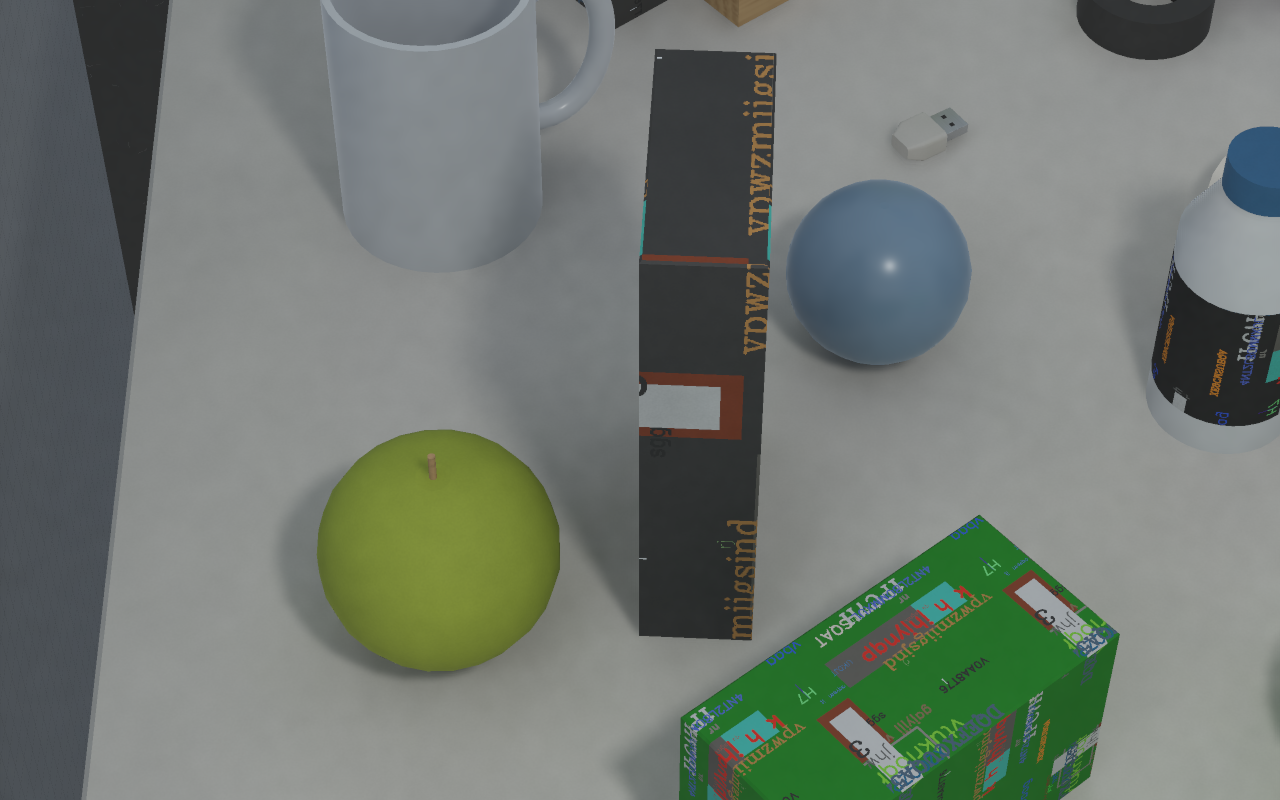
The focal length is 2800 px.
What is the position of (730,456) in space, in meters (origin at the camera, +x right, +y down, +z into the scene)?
(0.028, 0.018, 0.869)

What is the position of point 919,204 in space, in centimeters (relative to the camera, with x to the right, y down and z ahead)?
(9.9, -6.9, 98.9)

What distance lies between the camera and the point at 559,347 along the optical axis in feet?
3.379

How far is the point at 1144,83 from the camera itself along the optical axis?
3.698 ft

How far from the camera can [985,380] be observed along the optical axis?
1019 mm

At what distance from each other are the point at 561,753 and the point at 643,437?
115mm

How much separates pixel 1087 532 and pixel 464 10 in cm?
30.5

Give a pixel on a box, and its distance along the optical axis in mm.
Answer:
[703,339], 831 mm

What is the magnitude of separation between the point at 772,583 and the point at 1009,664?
0.448 feet

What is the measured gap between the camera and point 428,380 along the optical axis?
1019mm

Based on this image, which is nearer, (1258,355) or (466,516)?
(466,516)

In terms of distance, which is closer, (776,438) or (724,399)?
(724,399)

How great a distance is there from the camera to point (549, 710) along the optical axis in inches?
36.24

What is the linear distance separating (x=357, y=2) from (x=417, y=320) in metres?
0.120

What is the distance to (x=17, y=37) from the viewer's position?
1407 mm

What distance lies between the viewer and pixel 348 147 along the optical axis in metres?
1.030

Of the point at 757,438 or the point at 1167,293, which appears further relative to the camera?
the point at 1167,293

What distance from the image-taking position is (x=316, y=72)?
1132 millimetres
